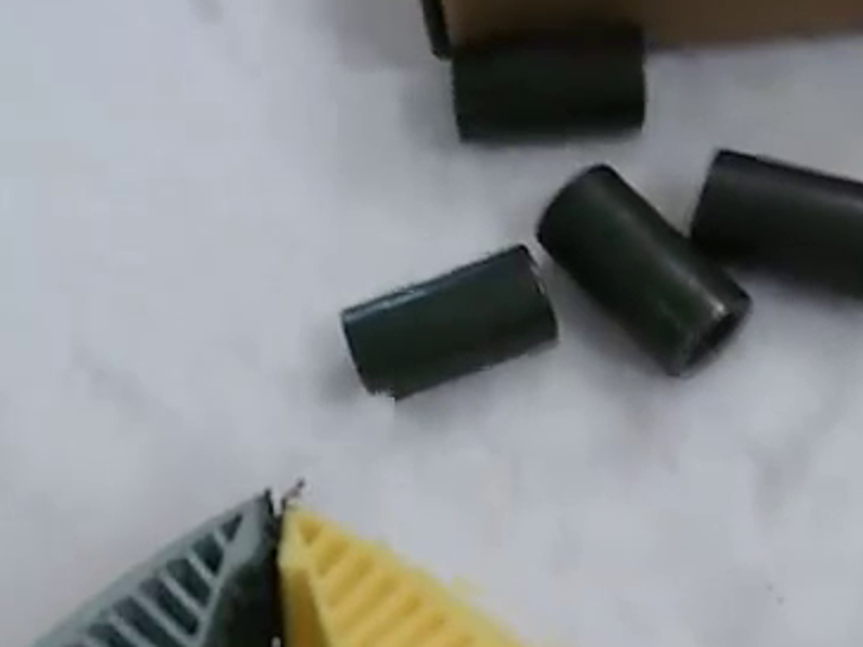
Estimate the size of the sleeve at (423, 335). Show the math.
Physical size ≈ 3.3 cm
Edge pixels: (355, 361), (544, 290)
Size in pixels = √((544 - 355)² + (361 - 290)²) = 202 px
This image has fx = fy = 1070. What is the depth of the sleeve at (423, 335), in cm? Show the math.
Depth = focal length × physical size / size in pixels = 1070 × 3.3 / 202 = 17.5 cm
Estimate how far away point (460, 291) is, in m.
0.178
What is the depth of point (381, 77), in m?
0.219
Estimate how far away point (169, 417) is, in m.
0.200
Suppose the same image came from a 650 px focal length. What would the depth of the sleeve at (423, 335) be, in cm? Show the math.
Depth = focal length × physical size / size in pixels = 650 × 3.3 / 202 = 10.6 cm
